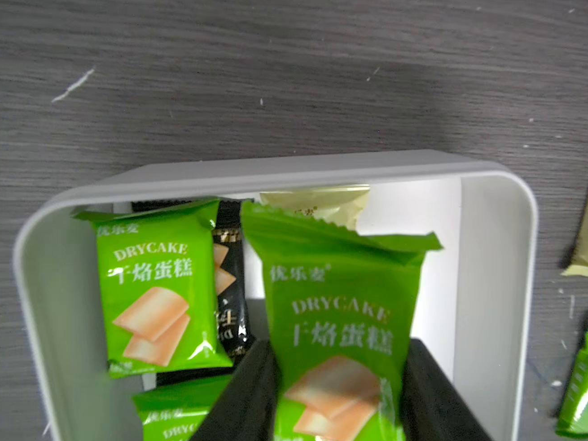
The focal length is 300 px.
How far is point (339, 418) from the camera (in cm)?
7.7
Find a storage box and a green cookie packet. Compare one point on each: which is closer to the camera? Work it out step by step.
Storage box: pixel (455, 196), depth ≈ 17.1 cm
Green cookie packet: pixel (155, 248), depth ≈ 12.1 cm
Compare the depths: 12.1 < 17.1
Closer to the camera: green cookie packet
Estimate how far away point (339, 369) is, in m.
0.077
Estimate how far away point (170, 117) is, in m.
0.144
